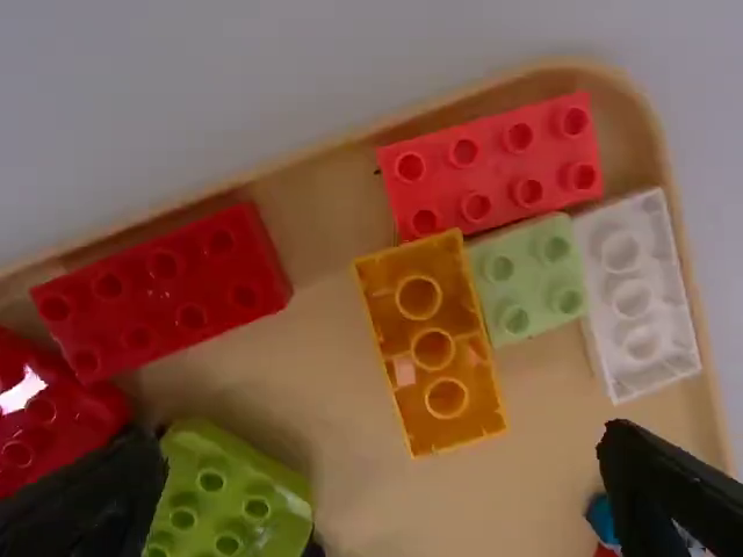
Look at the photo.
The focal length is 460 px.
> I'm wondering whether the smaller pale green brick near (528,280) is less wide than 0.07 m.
yes
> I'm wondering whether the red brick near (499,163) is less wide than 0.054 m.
yes
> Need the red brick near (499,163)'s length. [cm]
6.5 cm
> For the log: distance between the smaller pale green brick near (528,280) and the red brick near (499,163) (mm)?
36 mm
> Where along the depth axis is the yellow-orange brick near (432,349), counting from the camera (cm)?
13.3 cm
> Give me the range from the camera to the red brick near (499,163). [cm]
13.4 cm
